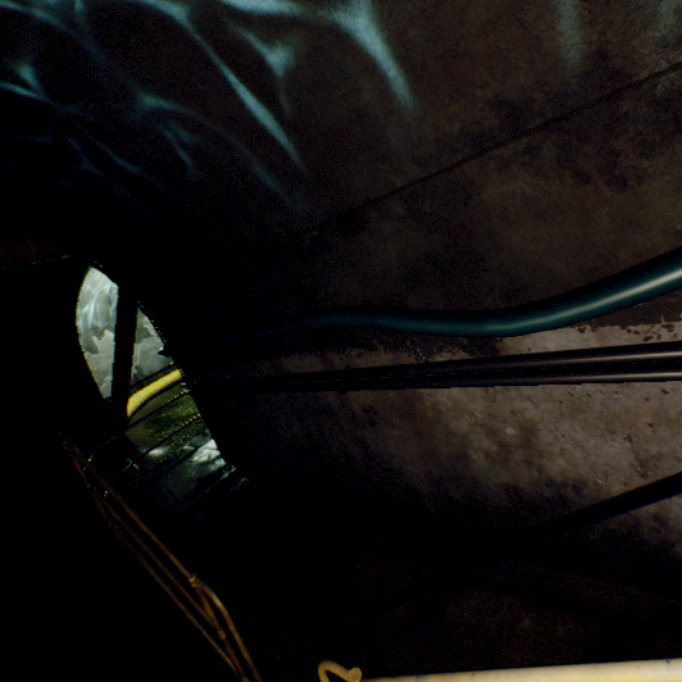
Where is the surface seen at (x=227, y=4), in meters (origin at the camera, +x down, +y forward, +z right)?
(-1.47, 1.74, -0.50)

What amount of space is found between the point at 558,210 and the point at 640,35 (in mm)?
646

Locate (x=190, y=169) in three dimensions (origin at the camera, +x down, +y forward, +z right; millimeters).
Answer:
(-1165, 2709, -1027)

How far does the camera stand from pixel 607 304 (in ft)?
6.02

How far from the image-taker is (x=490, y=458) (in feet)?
9.04

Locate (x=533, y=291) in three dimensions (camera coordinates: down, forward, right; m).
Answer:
(-0.25, 2.13, 0.97)

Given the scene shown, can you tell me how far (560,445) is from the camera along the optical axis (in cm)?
243

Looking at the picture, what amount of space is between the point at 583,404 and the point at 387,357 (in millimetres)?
1172

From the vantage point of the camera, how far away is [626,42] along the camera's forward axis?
148 cm

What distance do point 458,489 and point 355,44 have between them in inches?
110

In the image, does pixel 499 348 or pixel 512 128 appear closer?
pixel 512 128

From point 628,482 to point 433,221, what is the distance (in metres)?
1.74

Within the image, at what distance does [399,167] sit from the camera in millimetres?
2144

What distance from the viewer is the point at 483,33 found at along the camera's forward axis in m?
1.61

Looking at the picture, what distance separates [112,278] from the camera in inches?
176

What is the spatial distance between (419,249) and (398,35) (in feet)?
3.35

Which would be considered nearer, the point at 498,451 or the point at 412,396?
the point at 498,451

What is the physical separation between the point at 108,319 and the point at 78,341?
485 centimetres

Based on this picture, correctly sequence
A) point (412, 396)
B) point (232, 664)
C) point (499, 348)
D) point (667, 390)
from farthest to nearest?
point (232, 664)
point (412, 396)
point (499, 348)
point (667, 390)

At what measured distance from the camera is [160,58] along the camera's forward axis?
202cm

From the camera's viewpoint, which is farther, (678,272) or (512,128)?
(512,128)

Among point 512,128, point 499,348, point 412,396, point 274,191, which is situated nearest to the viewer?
point 512,128

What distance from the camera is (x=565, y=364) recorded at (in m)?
2.13
